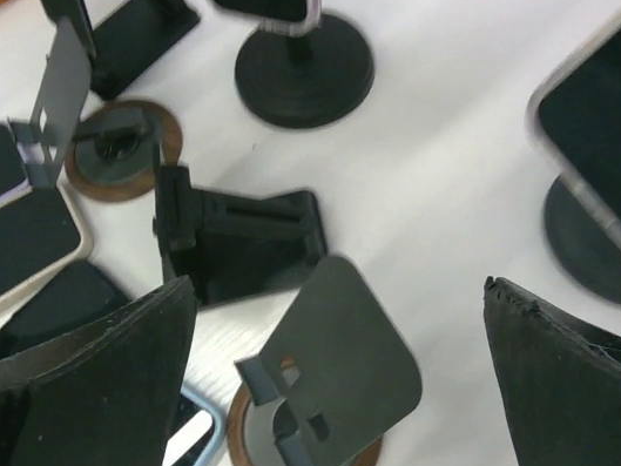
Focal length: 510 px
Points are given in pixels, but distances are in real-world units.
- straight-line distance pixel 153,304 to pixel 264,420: 208 mm
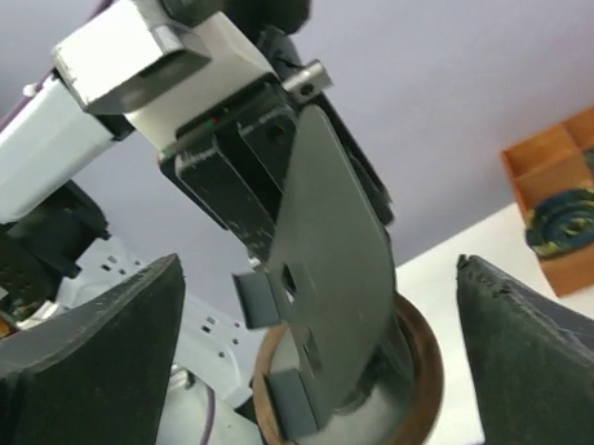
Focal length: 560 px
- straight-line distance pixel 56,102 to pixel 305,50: 405 mm
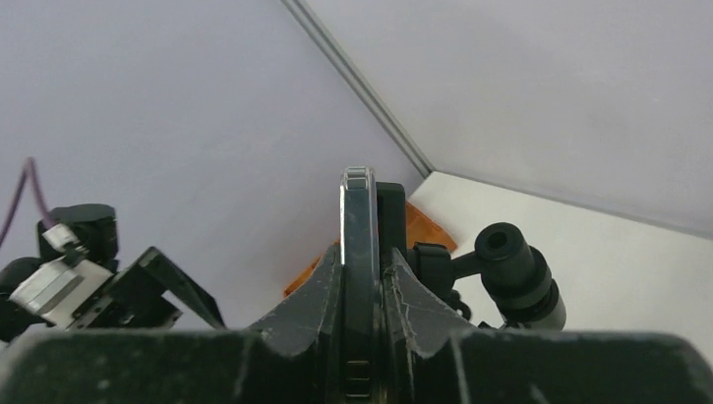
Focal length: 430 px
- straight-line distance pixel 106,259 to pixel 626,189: 645 mm
